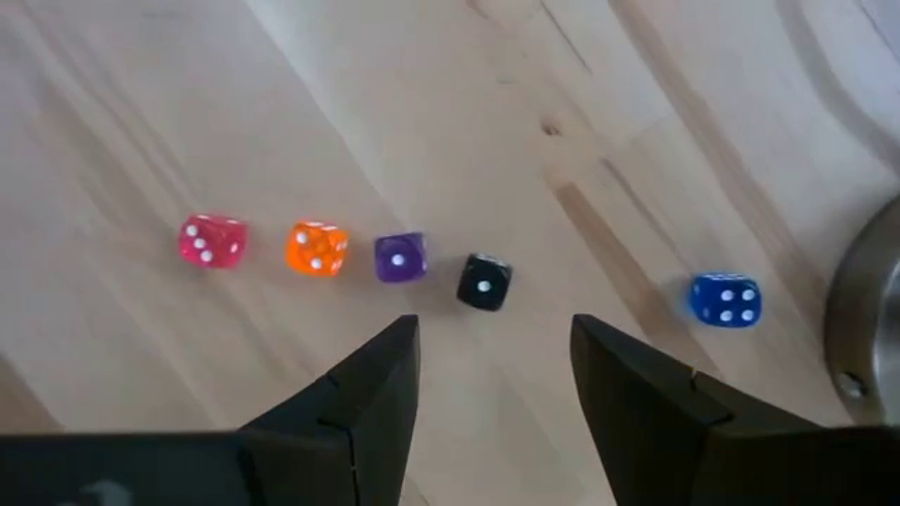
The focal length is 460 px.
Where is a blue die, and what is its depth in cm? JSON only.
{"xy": [724, 301], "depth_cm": 13.0}
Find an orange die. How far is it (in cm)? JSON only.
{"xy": [317, 249], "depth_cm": 13.2}
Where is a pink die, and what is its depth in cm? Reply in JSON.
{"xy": [213, 241], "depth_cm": 13.2}
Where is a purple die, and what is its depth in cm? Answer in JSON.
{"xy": [398, 259], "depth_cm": 13.1}
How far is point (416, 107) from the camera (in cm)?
13.7
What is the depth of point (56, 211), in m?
0.145
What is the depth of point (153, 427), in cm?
15.1
